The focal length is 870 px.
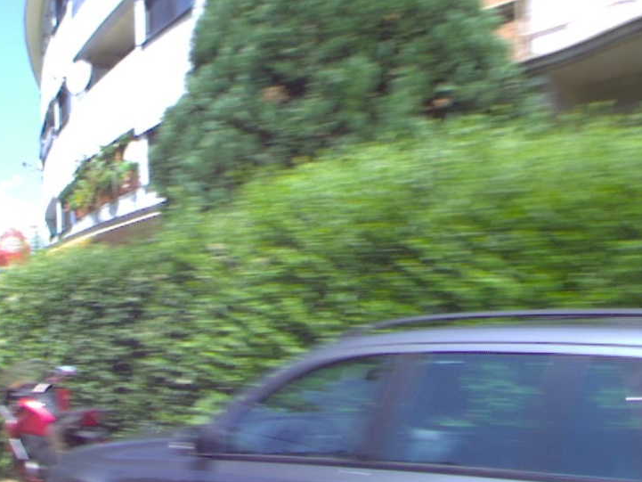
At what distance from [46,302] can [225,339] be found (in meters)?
2.48

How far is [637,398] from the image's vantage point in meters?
2.70

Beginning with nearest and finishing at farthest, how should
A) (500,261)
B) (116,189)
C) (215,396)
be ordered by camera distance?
(500,261), (215,396), (116,189)

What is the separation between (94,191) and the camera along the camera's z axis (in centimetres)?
1909

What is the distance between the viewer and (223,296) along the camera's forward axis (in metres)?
6.10

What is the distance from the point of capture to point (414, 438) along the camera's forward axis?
325cm

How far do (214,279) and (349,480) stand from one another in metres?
3.19

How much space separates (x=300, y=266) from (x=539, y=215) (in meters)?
1.52

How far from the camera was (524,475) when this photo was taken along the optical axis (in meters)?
2.76

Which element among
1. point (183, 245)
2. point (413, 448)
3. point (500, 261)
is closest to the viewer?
point (413, 448)

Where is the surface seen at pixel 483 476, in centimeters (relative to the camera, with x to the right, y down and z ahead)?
(54, 76, 300)

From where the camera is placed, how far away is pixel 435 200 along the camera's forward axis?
543 cm

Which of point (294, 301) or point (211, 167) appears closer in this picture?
point (294, 301)

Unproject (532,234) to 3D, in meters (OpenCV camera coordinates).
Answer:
(1.09, -0.02, 4.95)

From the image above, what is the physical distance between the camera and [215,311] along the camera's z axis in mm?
6334

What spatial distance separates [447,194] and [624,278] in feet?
3.92

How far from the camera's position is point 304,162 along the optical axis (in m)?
7.05

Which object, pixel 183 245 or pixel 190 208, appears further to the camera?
pixel 190 208

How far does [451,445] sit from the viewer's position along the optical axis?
4764mm

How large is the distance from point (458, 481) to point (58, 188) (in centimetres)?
2210

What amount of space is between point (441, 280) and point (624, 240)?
3.28 ft

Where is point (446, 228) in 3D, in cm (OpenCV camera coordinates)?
(69, -5, 526)

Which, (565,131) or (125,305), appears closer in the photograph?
(565,131)
